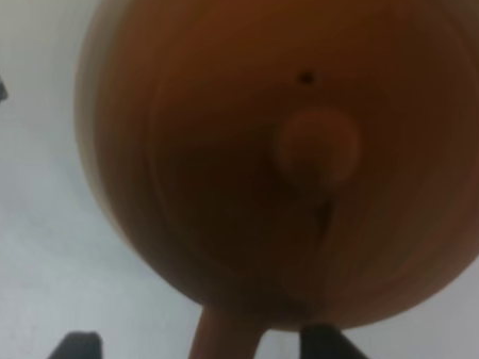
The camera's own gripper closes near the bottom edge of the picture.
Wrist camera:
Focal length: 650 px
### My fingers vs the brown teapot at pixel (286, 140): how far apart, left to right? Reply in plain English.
1.6 cm right.

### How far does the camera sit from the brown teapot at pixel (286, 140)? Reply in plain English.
Depth: 10.6 cm.

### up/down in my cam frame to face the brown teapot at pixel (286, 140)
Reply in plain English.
It's up.

